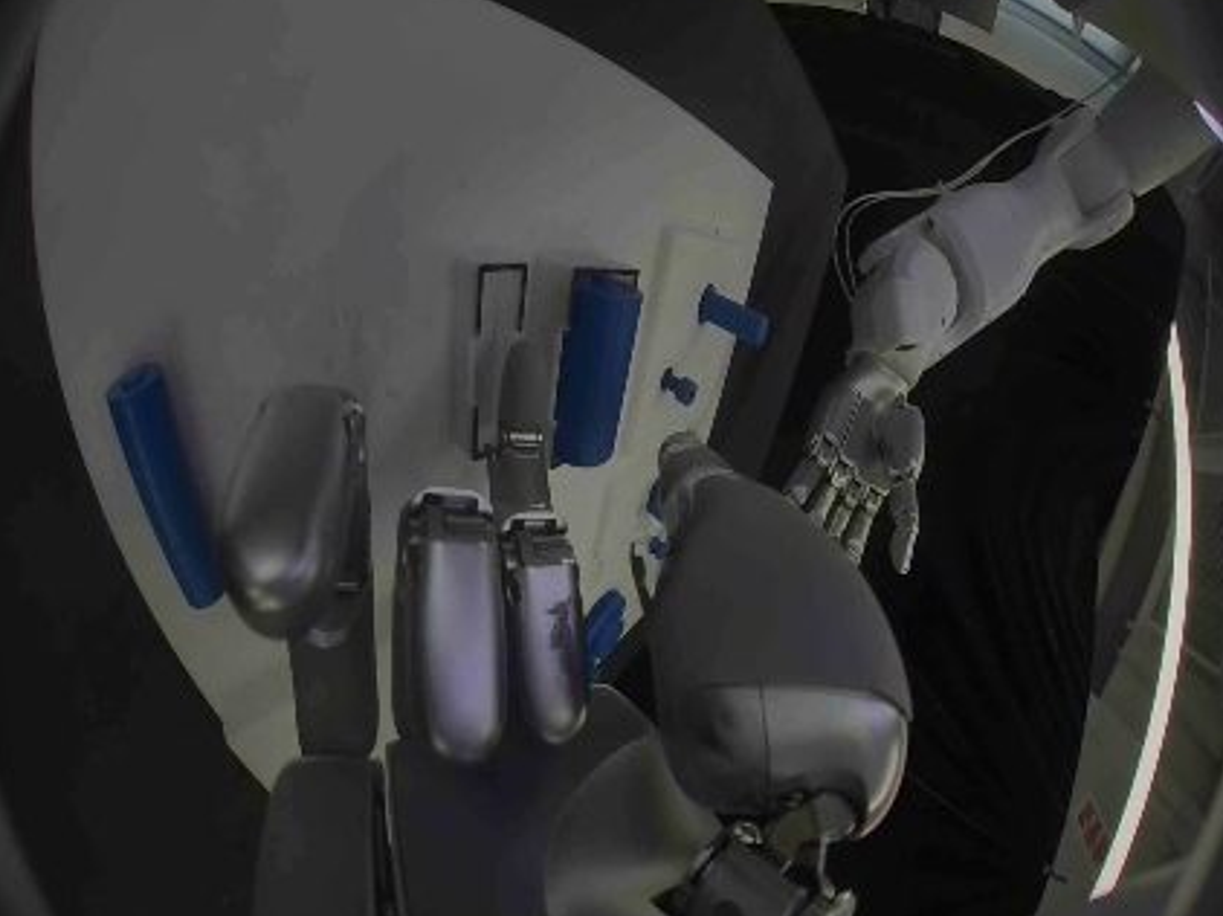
Width-wise, the blue cylinder located at 601,334 comes in at 27 mm.
